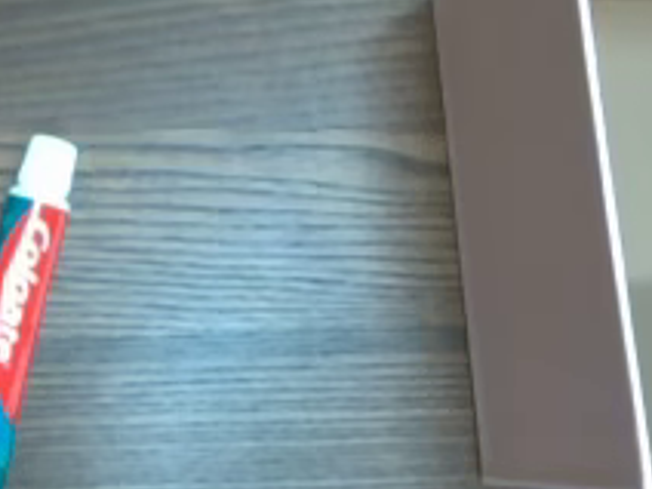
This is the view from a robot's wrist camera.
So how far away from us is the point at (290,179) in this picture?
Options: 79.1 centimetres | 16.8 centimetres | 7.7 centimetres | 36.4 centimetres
36.4 centimetres
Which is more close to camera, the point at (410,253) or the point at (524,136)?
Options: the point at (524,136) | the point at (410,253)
the point at (524,136)
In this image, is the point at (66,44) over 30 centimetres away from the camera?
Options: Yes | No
Yes
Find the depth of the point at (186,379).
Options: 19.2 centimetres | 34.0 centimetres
34.0 centimetres
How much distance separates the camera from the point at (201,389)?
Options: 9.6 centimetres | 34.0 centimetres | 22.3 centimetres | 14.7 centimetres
34.0 centimetres
